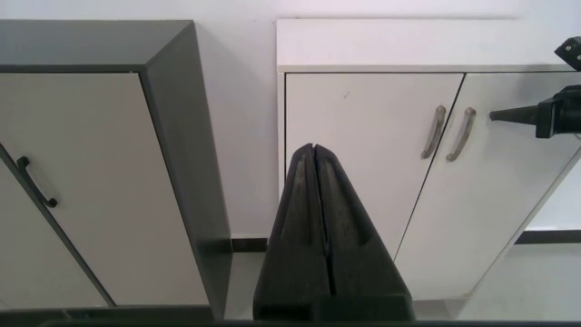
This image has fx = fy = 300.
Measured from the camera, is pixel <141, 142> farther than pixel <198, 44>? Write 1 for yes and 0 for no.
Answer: 0
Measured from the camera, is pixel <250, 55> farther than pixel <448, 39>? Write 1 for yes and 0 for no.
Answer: 1
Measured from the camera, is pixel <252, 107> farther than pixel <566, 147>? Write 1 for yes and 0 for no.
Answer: 1
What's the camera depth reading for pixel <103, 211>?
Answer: 0.527 meters.
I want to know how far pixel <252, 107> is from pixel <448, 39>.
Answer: 0.408 meters.
